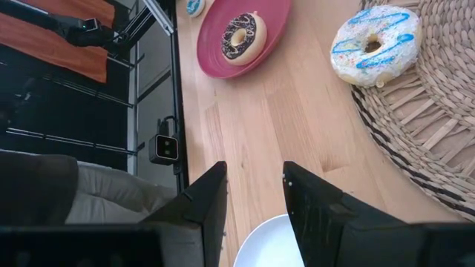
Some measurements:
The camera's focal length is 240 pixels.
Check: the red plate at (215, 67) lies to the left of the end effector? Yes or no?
Yes.
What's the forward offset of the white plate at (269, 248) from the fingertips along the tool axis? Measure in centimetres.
Something like 12.4 centimetres.
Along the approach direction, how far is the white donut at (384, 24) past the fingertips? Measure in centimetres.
16.1 centimetres in the pointing direction.
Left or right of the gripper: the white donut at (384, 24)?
Right, judging by the image.
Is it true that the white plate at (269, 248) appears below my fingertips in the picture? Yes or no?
Yes.
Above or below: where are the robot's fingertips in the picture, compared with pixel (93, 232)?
In the picture, the robot's fingertips are above pixel (93, 232).
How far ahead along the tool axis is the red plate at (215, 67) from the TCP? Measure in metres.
Approximately 0.352 metres.
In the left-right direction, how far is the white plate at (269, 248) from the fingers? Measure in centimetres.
Close to 2.9 centimetres to the right.
